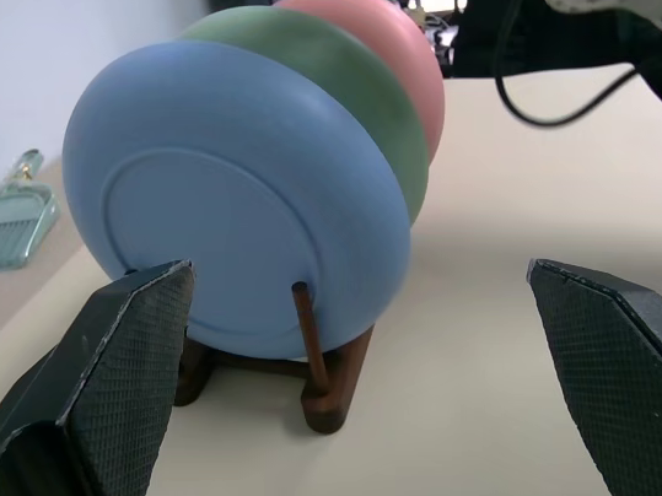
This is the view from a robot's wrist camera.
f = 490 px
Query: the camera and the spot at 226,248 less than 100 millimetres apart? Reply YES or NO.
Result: NO
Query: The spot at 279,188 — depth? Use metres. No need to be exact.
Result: 0.19 metres
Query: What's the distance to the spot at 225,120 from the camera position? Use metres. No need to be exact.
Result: 0.18 metres
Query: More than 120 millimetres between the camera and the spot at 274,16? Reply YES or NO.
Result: YES
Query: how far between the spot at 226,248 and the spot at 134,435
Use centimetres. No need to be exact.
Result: 16 centimetres
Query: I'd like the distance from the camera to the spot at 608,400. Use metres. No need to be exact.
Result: 0.08 metres
